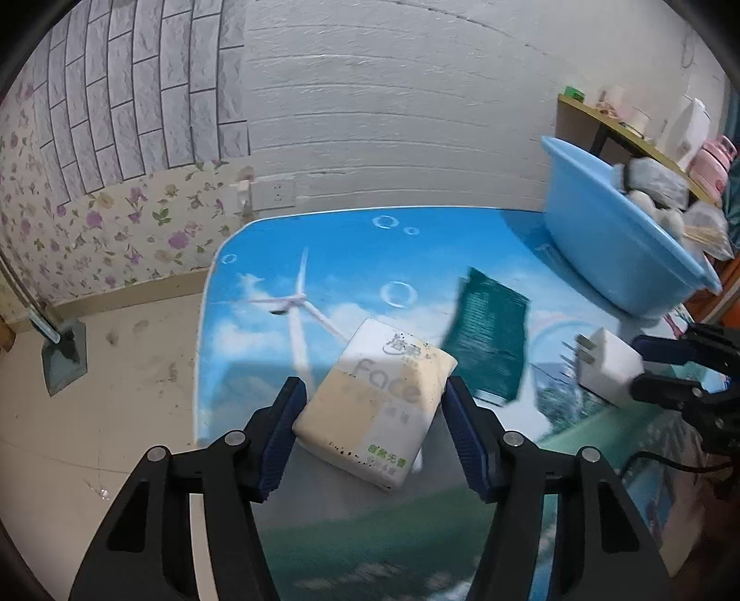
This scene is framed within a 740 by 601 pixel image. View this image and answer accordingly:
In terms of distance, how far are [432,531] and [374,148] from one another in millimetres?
749

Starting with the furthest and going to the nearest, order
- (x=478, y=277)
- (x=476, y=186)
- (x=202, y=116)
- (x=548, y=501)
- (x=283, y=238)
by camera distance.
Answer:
(x=476, y=186)
(x=202, y=116)
(x=283, y=238)
(x=478, y=277)
(x=548, y=501)

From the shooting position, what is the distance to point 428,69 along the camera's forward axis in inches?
19.27

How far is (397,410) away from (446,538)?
0.210 feet

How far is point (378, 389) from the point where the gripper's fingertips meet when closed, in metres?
0.027

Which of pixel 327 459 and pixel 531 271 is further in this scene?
pixel 531 271

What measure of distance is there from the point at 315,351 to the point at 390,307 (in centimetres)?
5.2

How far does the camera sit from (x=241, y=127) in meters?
0.506

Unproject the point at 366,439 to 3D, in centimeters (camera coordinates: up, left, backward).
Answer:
(-4.4, 0.2, -8.9)

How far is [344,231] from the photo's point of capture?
21.3cm

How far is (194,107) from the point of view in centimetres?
41.9

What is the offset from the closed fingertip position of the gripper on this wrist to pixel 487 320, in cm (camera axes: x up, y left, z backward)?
(2.8, -6.8, -2.4)

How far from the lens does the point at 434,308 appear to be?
16.9 cm

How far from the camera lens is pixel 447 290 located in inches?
7.14

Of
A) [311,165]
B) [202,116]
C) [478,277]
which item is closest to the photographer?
[478,277]

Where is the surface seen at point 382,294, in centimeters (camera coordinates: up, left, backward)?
(0.9, -0.7, -17.3)

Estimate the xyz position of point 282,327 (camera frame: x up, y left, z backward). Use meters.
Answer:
(-0.010, 0.049, -0.150)

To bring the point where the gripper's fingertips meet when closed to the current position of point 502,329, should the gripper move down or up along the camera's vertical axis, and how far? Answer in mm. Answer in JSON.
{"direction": "up", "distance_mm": 23}

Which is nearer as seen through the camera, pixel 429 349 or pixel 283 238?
pixel 429 349

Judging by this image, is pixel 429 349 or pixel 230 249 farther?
pixel 230 249

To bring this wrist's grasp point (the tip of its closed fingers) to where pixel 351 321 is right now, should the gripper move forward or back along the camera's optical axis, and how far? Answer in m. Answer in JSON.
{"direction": "forward", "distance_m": 0.027}

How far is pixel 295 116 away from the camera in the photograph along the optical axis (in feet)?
1.726

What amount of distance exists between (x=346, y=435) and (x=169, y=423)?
0.765 meters

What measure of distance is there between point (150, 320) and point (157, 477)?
99.4cm

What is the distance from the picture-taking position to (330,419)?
94 mm

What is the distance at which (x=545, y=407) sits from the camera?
0.424ft

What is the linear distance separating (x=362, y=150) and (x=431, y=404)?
69.9cm
